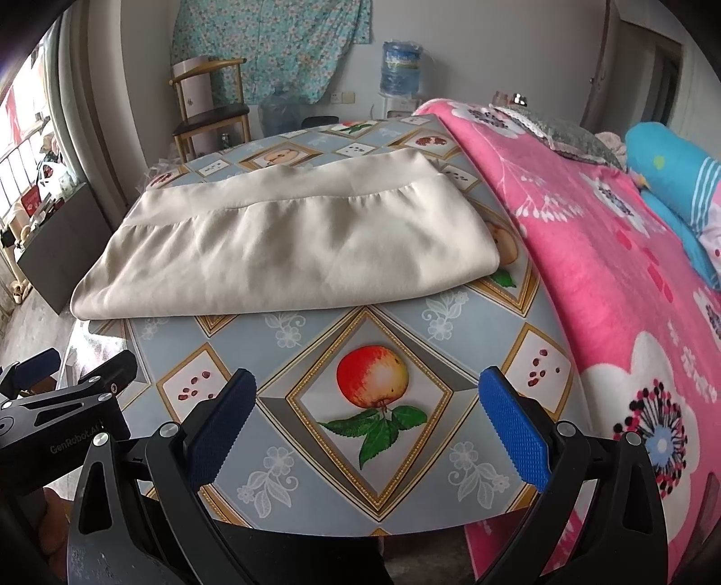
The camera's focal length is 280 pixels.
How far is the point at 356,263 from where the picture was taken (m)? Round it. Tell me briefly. The point at 356,263 appears at a camera distance of 0.25 metres.
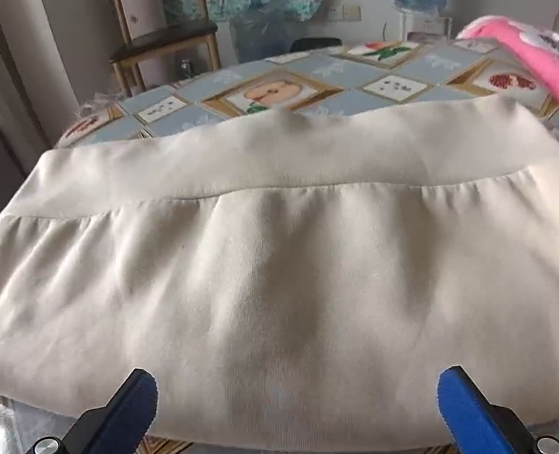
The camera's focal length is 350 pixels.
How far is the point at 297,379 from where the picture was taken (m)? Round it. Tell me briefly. The point at 297,379 appears at a camera distance of 0.12 metres.
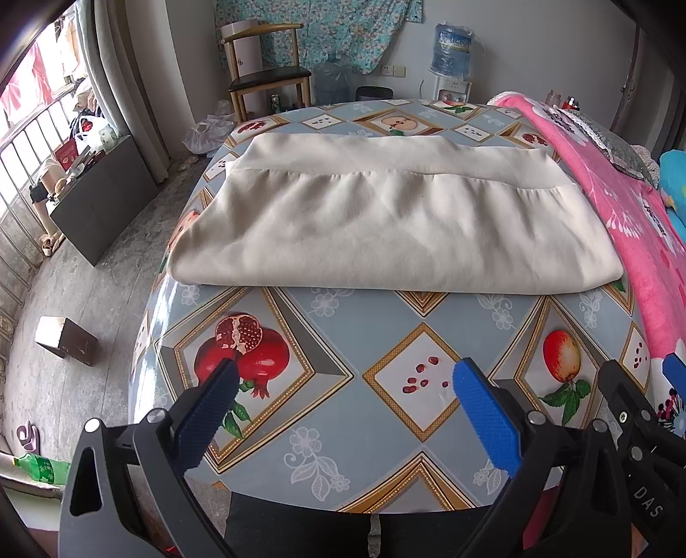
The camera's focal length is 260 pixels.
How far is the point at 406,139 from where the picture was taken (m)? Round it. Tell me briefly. The point at 406,139 appears at a camera distance of 0.28 metres.
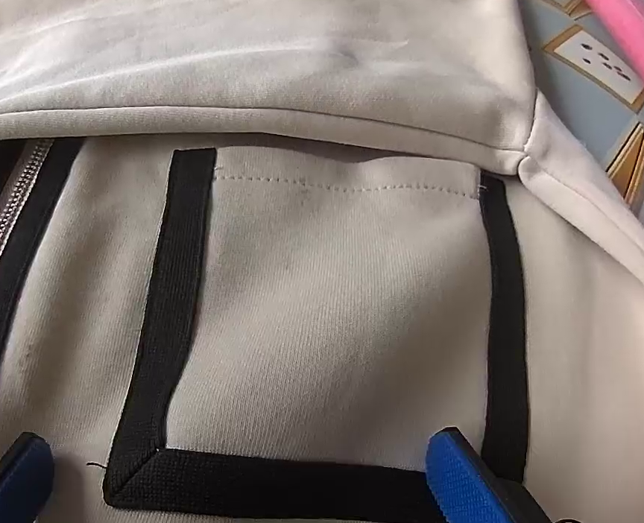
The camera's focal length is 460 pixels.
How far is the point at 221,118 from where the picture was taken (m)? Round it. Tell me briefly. The point at 221,118 appears at a camera distance of 0.15 metres.
